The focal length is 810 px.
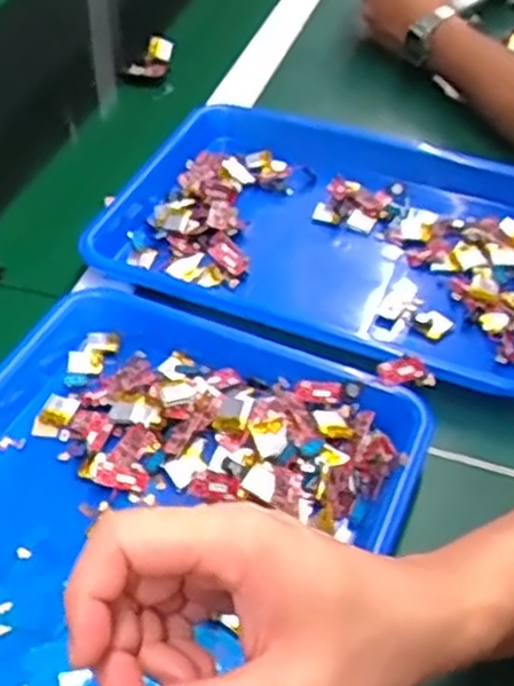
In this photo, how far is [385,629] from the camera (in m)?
0.260

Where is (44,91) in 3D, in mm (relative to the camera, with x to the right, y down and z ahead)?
(-383, -450, 1457)

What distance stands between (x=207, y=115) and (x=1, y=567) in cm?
44.1

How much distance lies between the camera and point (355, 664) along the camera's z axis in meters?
0.253

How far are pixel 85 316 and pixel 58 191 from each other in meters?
1.092

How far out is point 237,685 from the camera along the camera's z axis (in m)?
0.249

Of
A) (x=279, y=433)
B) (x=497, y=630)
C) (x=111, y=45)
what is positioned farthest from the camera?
(x=111, y=45)

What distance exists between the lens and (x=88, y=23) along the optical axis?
4.615ft

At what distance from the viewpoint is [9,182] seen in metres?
1.489

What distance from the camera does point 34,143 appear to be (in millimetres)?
1497

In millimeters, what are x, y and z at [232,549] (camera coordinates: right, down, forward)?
(-8, 65, 251)

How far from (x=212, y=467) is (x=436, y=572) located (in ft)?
0.576

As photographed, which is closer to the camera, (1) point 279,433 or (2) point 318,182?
(1) point 279,433

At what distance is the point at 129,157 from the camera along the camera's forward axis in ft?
5.086

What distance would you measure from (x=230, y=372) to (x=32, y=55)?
1.118 m

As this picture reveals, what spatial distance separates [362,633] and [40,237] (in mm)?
1413

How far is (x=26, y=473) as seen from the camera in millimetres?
452

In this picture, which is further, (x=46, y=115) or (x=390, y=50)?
(x=46, y=115)

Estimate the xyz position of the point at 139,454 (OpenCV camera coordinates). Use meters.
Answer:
(-0.068, 0.064, 0.461)

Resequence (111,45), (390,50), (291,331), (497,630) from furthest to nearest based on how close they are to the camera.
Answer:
(111,45), (390,50), (291,331), (497,630)

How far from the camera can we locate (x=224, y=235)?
598 mm

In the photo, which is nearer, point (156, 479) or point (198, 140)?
point (156, 479)

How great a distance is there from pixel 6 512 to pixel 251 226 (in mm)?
292
